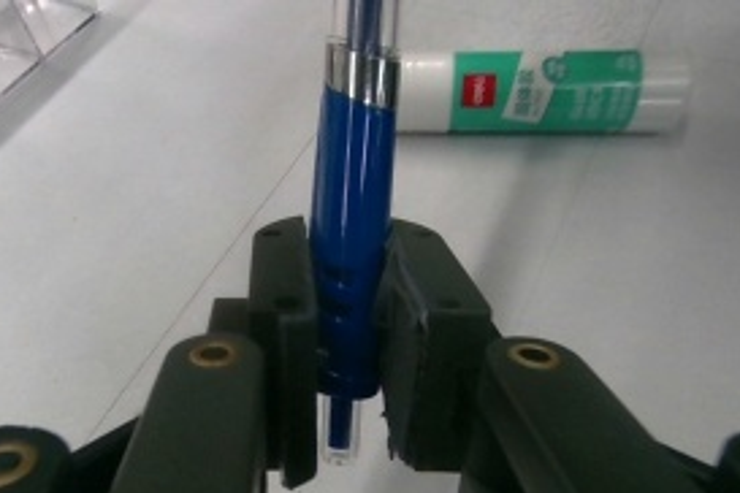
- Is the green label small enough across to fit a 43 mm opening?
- Yes.
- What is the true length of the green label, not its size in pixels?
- 56 mm.
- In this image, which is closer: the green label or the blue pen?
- The blue pen.
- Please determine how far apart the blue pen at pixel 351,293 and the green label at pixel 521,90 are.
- 121 mm.
